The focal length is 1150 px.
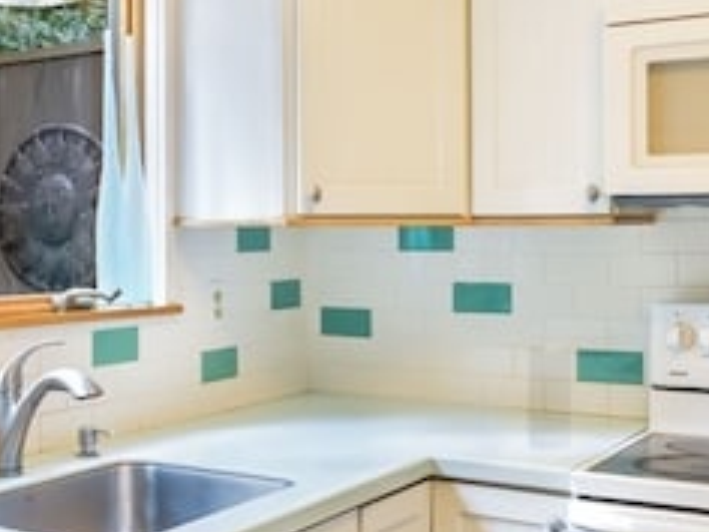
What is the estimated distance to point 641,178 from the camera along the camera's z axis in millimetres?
2225

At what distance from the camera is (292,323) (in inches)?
115

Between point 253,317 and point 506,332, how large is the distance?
59cm

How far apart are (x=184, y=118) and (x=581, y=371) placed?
3.46 ft

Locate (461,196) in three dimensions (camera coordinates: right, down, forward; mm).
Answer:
(221, -148, 2466)

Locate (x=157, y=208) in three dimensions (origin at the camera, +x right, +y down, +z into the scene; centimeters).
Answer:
(-43, -12, 247)

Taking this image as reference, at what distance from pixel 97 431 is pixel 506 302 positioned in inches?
41.7

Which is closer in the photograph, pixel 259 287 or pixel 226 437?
pixel 226 437

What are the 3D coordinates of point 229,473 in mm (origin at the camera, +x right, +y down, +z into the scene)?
(-223, 364, 2031)

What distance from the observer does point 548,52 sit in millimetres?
2375

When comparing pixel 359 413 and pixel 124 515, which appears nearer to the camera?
pixel 124 515

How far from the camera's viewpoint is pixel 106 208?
7.89 feet

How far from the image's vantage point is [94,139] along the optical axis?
240 centimetres

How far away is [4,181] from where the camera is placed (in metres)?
2.19

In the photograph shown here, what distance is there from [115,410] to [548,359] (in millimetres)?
1004

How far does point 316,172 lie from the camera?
7.77 ft

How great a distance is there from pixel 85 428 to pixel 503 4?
121 centimetres

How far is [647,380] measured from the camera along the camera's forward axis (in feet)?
8.44

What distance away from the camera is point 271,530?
170cm

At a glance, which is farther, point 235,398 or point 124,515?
point 235,398

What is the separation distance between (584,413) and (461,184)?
609mm
